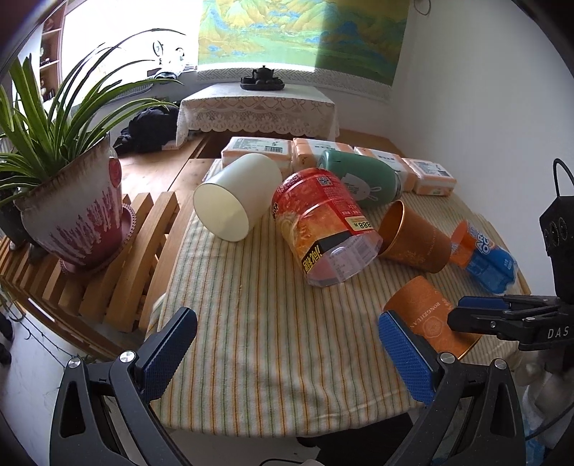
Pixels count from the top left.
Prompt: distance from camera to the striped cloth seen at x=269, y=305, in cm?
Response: 20.3

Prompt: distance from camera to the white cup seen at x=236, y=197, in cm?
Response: 20.2

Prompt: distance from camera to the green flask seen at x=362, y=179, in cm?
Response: 27.0

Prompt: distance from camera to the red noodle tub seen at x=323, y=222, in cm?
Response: 17.9

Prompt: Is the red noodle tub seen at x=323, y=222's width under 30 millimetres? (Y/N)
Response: N.

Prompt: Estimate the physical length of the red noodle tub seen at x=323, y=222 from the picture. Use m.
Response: 0.123

